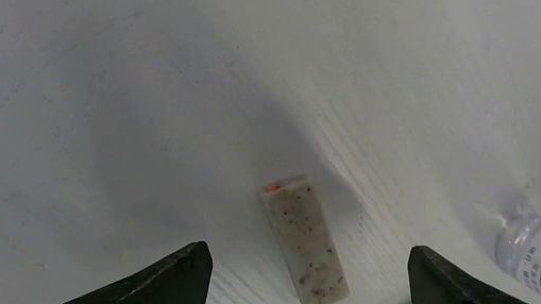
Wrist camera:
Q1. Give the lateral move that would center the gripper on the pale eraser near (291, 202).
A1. Left by 0.006 m

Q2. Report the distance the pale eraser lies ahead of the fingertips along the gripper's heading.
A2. 0.018 m

